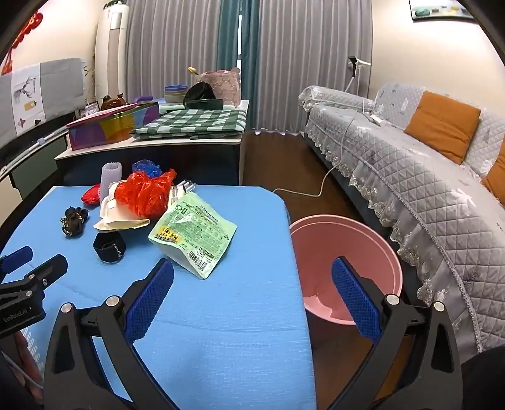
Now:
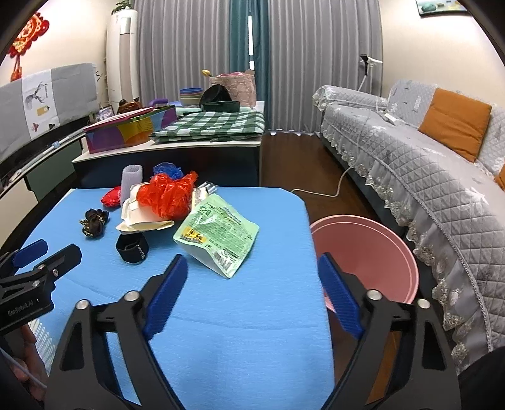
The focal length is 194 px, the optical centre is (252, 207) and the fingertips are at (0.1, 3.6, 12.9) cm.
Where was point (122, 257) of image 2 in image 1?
[100, 256]
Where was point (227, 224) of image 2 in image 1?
[203, 223]
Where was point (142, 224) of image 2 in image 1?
[119, 222]
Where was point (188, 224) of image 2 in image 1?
[164, 223]
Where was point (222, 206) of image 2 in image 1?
[199, 205]
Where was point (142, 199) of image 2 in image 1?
[120, 197]
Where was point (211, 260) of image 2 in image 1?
[186, 260]
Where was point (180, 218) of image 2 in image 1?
[156, 216]
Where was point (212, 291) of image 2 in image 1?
[188, 293]
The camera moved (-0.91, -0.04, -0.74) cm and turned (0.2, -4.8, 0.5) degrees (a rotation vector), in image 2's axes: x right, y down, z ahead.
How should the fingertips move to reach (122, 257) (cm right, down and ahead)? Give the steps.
In image 1: (100, 256)
Lens distortion: too large to triangulate
Depth by eye ≈ 24.4 cm
Right of the camera ≈ -20.0 cm
Down from the camera ≈ 7.7 cm
Offset = (right, down, depth) - fingertips = (-20.0, 7.7, 24.4) - (0.1, 3.6, 12.9) = (-20.1, 4.1, 11.5) cm
Between the fingers? no
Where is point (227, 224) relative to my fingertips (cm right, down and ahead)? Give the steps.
In image 1: (203, 223)
Lens distortion: small
With the camera's turn undone = (203, 223) rotated by (-0.2, 4.8, -0.5) degrees = (220, 224)
Parallax in x = 220 - 227 = -7 px, too small to triangulate
Depth by eye ≈ 27.4 cm
Right of the camera = (x - centre x) × depth / focal length = (227 - 252) × 27.4 / 194 = -3.5 cm
Down from the camera = (y - centre y) × depth / focal length = (224 - 207) × 27.4 / 194 = 2.4 cm
Offset = (right, down, depth) - fingertips = (-3.5, 2.4, 27.4) - (0.1, 3.6, 12.9) = (-3.6, -1.2, 14.5) cm
Between the fingers? no
